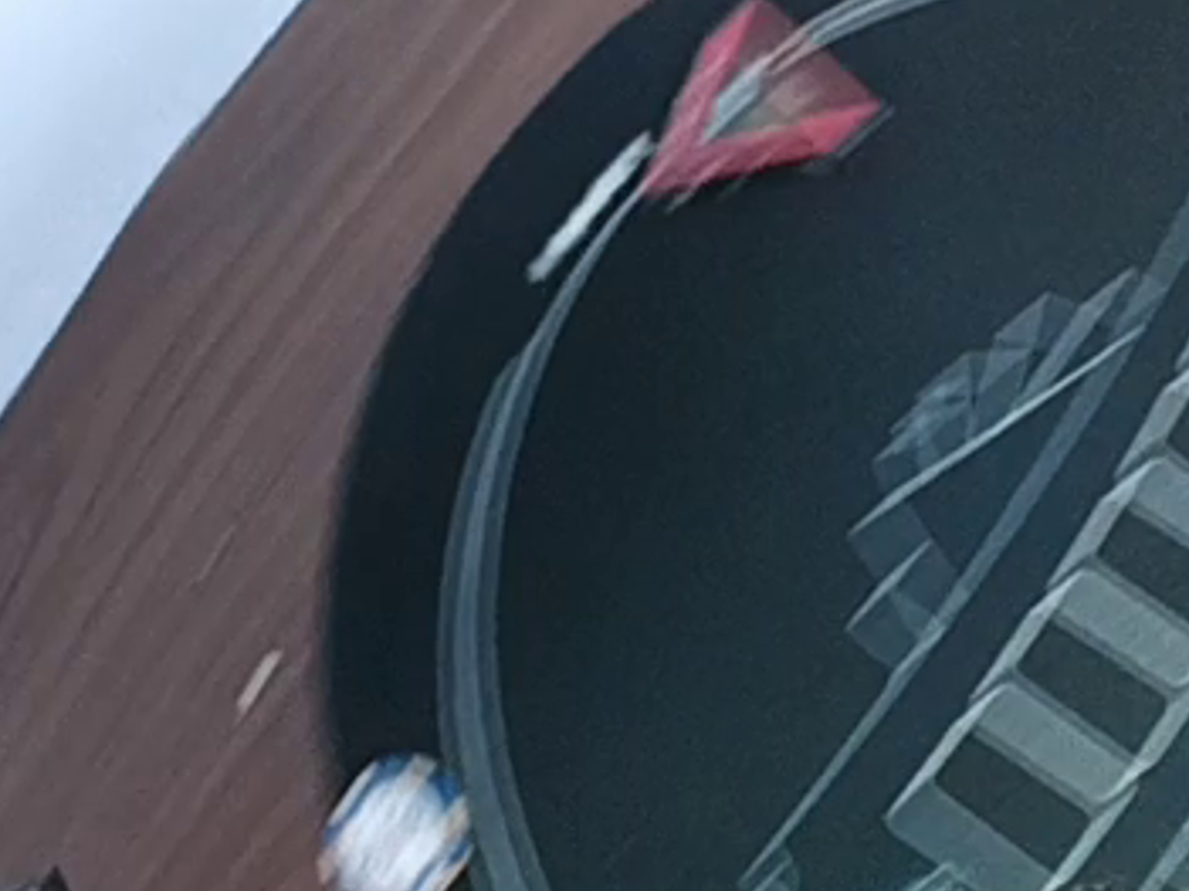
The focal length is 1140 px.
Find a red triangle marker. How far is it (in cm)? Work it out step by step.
Pixel: (753, 113)
Opposite edges: (686, 192), (814, 52)
Apparent span = √((814 - 686)² + (192 - 52)²) = 190 px
Actual span ≈ 6.0 cm
Distance from the camera = focal length · actual span / apparent span = 1140 · 6.0 / 190 = 36.0 cm
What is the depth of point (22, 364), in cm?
43.3
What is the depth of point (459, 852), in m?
0.301
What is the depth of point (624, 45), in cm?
37.1
